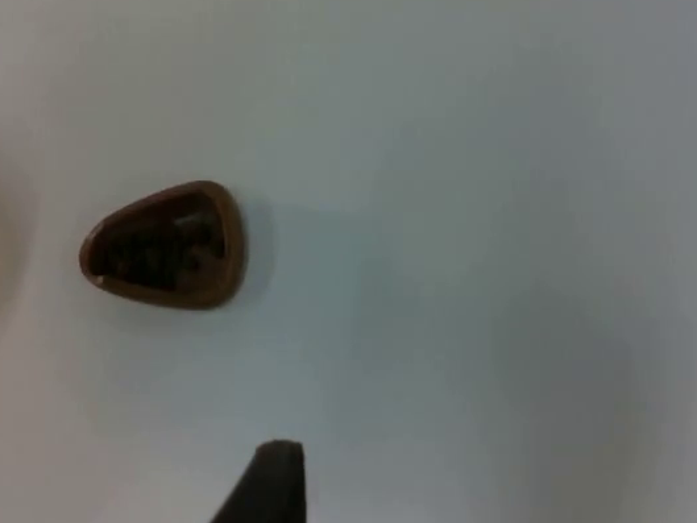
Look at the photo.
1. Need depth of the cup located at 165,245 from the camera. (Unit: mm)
467 millimeters from the camera.
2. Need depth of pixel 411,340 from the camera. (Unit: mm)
441 millimeters from the camera.
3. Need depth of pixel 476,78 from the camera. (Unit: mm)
485 millimeters from the camera.
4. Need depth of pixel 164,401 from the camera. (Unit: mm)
445 millimeters from the camera.
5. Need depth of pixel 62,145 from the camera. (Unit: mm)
501 millimeters from the camera.
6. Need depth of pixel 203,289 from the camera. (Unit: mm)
453 millimeters from the camera.
